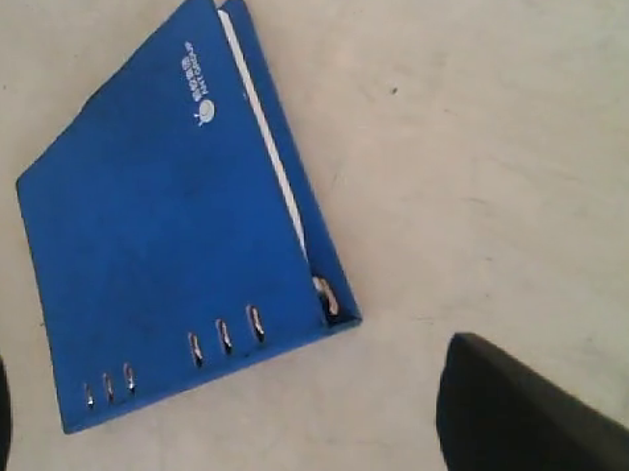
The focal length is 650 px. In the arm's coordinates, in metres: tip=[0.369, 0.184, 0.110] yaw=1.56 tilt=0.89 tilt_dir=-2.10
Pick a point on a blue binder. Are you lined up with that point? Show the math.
Blue binder: pixel (188, 268)
Spot straight below the gripper: (504, 338)
Gap right in the picture ≈ -0.124 m
Gap up in the picture ≈ 0.017 m
Picture right, in the arm's axes = (cos(yaw), sin(yaw)) = (cos(1.56), sin(1.56)) = (0.011, 1.000)
Picture up, in the arm's axes = (-sin(yaw), cos(yaw)) = (-1.000, 0.011)
Move = gap right · picture right + gap up · picture up = -0.124 · (0.011, 1.000) + 0.017 · (-1.000, 0.011) = (-0.018, -0.124) m
New position = tip + move = (0.369, 0.184) + (-0.018, -0.124) = (0.351, 0.060) m
Distance to move = √((-0.018)² + (-0.124)²) = 0.125 m
Lined up (within 0.02 m)? 0.125 ≥ 0.02, so no
